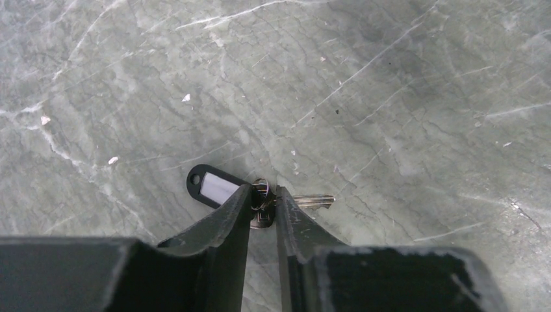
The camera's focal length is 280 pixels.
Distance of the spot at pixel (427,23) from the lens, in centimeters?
Its depth is about 14.9 cm.

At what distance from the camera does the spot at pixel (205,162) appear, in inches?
Approximately 6.8 in.

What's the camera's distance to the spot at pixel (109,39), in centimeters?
Looks like 20.6 cm.

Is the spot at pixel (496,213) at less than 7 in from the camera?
yes

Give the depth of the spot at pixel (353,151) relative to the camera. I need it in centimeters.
About 15.0 cm.

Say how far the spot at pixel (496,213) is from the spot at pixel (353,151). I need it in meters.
Around 0.071 m, point to point.

